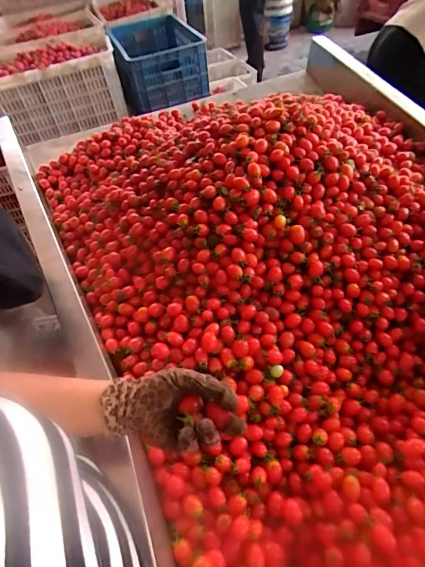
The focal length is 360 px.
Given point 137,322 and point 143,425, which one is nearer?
point 143,425

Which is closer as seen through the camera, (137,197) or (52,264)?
(52,264)

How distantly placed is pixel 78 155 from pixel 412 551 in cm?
112.0

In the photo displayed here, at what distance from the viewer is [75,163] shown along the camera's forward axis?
40.92 inches

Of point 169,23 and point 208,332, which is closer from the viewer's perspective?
point 208,332

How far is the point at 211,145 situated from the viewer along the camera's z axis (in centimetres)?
73.4

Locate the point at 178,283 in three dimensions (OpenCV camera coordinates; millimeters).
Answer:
(-62, 0, 668)

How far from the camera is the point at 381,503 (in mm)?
498

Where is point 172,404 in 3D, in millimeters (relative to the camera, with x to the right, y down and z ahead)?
(-43, 132, 394)

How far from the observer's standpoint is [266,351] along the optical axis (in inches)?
24.03

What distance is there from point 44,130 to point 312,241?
1.259 m

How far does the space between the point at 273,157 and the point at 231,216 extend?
0.524 feet

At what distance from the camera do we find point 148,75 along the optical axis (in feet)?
4.770

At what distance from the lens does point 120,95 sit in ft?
4.952

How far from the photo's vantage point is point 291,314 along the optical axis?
2.102 feet

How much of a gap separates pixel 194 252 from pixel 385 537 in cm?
50.3

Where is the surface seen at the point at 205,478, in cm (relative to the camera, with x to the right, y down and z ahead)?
(-1.1, 28.6, 53.1)

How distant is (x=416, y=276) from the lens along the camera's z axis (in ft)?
2.182

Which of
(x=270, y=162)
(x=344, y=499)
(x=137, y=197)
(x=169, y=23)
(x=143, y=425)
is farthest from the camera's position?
(x=169, y=23)

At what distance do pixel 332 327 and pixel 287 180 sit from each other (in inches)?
11.36

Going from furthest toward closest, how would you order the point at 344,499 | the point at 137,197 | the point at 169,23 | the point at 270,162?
the point at 169,23
the point at 137,197
the point at 270,162
the point at 344,499

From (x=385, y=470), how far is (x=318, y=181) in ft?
1.653

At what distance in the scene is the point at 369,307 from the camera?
2.150ft
